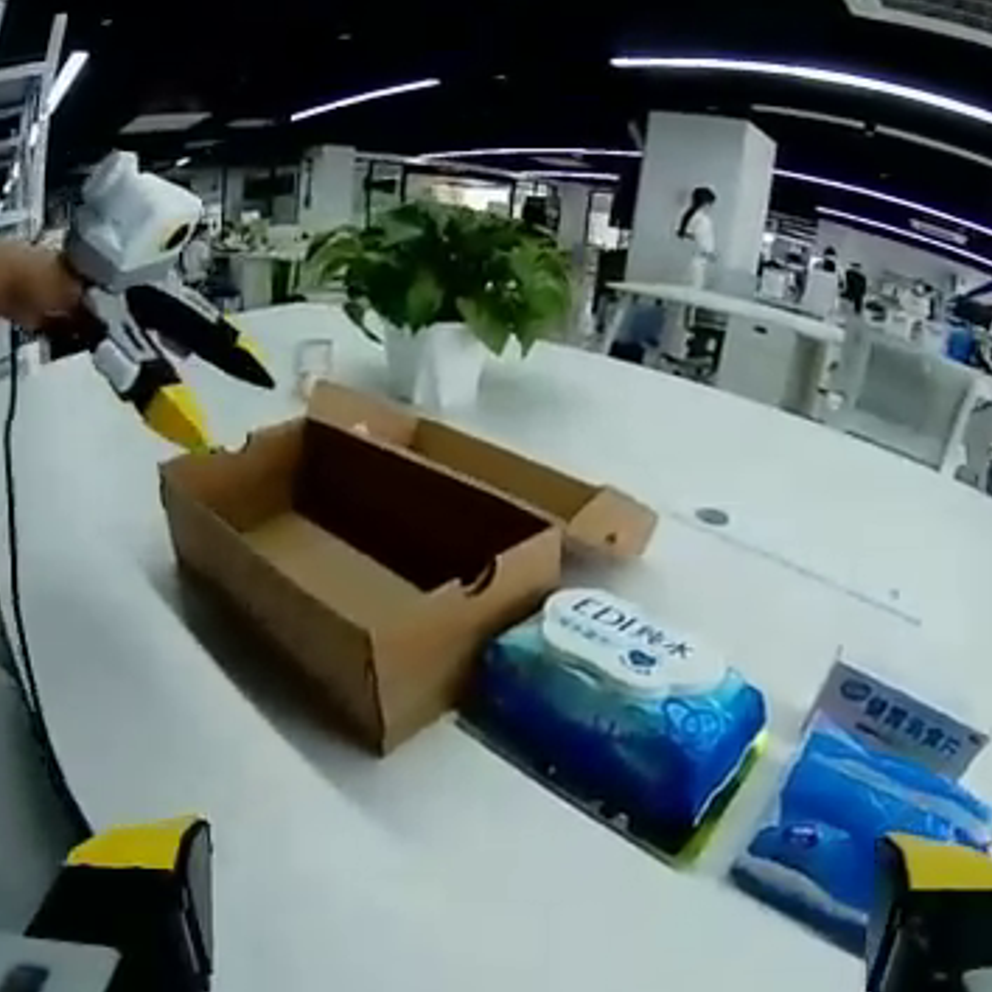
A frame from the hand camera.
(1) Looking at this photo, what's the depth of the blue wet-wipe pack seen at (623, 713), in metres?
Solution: 0.283 metres
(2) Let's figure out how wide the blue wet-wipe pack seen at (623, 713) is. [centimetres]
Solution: 14.1 centimetres
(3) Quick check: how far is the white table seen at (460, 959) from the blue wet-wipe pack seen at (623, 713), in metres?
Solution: 0.142 metres
